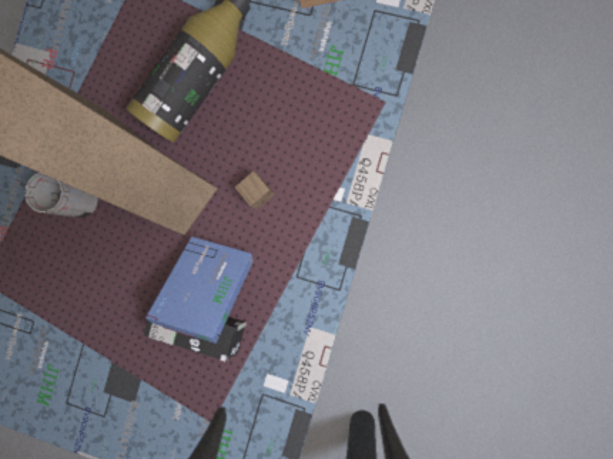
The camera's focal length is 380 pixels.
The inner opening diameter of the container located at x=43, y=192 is 44 mm.
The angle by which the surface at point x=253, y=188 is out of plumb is 90 deg.
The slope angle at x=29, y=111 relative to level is 62 deg.
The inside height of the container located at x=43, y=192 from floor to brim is 58 mm.
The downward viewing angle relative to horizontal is 80 deg.
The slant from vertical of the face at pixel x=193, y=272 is 60 deg.
